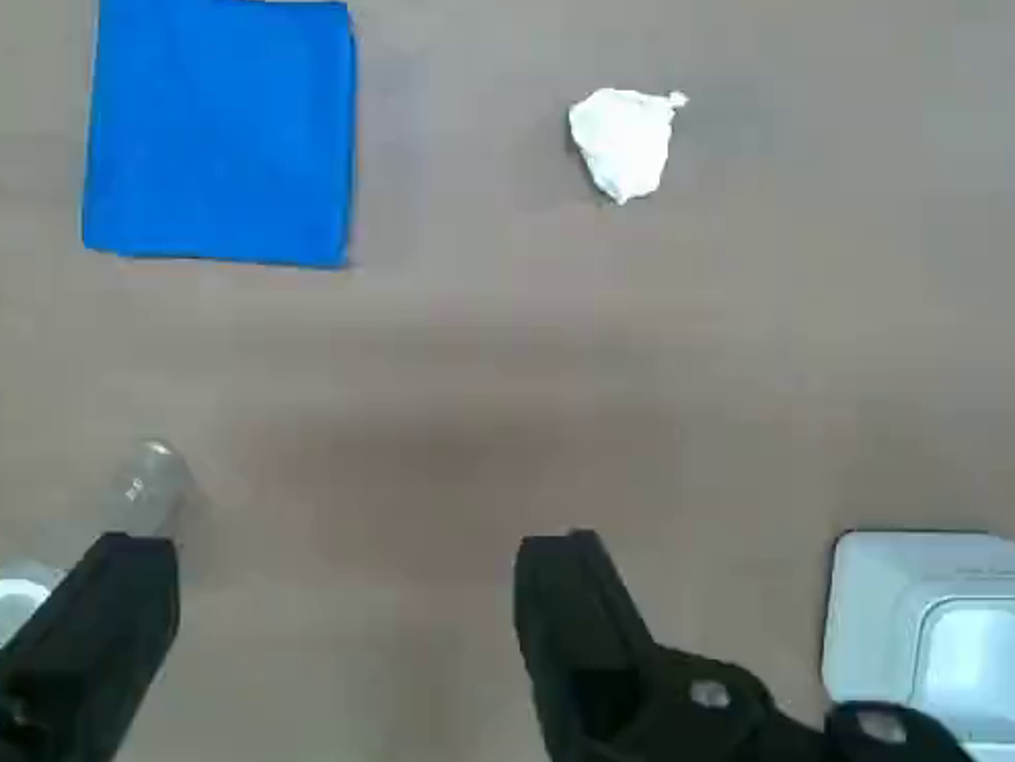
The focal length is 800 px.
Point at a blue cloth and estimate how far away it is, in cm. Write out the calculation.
Pixel: (224, 120)
Opposite edges: (91, 111), (355, 131)
Size in the image = √((355 − 91)² + (131 − 111)²) = 265 px
Physical size ≈ 18.2 cm
Depth = focal length × physical size ÷ size in the image = 800 × 18.2 ÷ 265 = 54.9 cm
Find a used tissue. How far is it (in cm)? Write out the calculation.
Pixel: (625, 142)
Opposite edges: (621, 204), (628, 91)
Size in the image = √((628 − 621)² + (204 − 91)²) = 113 px
Physical size ≈ 7.9 cm
Depth = focal length × physical size ÷ size in the image = 800 × 7.9 ÷ 113 = 55.9 cm
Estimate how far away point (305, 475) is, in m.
0.620
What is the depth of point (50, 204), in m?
0.589
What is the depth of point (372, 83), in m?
0.577
